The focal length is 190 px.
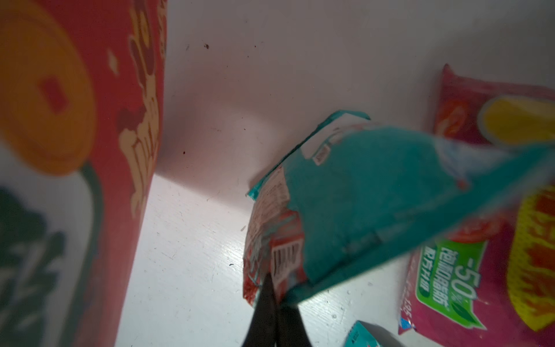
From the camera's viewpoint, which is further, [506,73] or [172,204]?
[172,204]

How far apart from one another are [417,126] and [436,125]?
0.087 feet

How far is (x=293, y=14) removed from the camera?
196mm

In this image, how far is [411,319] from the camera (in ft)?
0.502

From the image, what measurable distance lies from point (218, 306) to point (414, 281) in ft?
0.660

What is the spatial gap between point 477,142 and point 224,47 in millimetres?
230

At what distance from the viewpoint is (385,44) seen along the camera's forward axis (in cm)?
17.9

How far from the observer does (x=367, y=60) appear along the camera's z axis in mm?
183

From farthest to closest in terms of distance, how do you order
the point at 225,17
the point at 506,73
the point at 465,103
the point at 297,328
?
the point at 225,17, the point at 506,73, the point at 465,103, the point at 297,328

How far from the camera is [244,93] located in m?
0.210

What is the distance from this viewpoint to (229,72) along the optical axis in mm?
212

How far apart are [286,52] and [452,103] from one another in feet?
0.481

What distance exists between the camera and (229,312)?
0.734ft

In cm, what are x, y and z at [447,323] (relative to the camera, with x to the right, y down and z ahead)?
(11.5, 9.6, 13.0)

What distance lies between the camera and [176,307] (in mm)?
239

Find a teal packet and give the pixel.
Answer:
[375,195]

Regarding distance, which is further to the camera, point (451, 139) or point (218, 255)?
point (218, 255)

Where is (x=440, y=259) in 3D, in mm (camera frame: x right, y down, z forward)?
(108, 55, 128)
